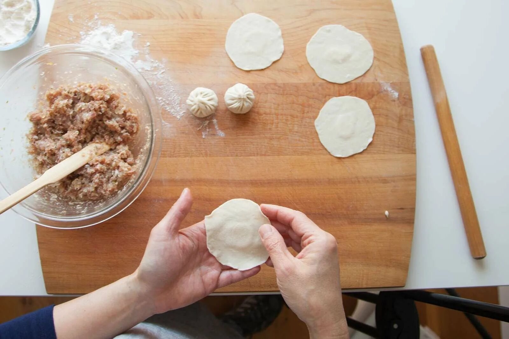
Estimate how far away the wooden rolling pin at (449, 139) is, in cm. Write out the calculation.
Opposite edges: (426, 45), (480, 258)
Real span ≈ 32.7 cm
Apparent span = √((480 − 426)² + (258 − 45)²) = 220 px
Focal length ≈ 420 px
Depth = focal length × real span ÷ apparent span = 420 × 32.7 ÷ 220 = 62.4 cm
